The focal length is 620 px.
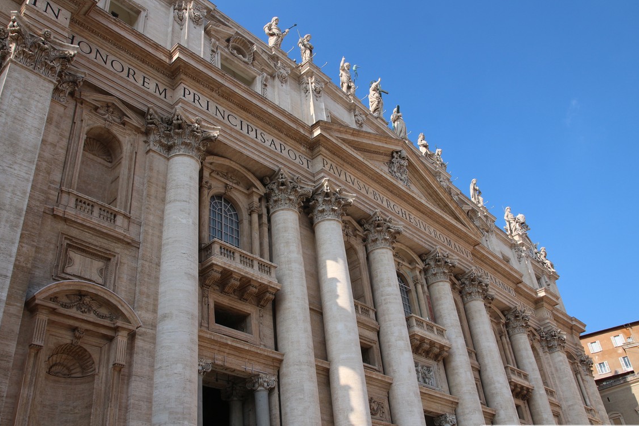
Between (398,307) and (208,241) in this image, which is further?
(398,307)

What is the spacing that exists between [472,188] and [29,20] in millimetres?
31237

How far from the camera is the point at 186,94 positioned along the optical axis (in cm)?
1998

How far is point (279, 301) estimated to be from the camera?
768 inches

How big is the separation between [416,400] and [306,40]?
16.8 m

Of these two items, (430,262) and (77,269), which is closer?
(77,269)

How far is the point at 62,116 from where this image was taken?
1648 cm

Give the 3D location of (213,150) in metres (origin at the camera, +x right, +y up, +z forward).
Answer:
(-3.51, 2.06, 20.51)

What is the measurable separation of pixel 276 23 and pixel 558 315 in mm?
27096

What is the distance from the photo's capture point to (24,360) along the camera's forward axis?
12.7 metres

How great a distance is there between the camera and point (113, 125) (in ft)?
59.2

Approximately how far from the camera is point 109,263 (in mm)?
15589

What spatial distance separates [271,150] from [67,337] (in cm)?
1056

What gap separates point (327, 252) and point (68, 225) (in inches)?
367

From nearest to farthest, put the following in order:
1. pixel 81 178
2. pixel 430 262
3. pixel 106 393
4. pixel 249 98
pixel 106 393 → pixel 81 178 → pixel 249 98 → pixel 430 262

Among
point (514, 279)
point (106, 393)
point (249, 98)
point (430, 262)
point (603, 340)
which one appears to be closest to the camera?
point (106, 393)

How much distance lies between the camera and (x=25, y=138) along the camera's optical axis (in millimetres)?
14255

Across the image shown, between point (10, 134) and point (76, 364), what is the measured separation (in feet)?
17.8

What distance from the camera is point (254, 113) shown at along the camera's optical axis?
22.1 meters

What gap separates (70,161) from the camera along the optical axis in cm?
1641

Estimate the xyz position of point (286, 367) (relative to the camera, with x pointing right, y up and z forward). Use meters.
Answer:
(-0.98, -4.53, 18.17)

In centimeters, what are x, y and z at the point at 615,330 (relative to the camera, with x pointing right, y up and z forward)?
(2930, -1159, 6174)

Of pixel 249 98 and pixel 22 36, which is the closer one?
pixel 22 36
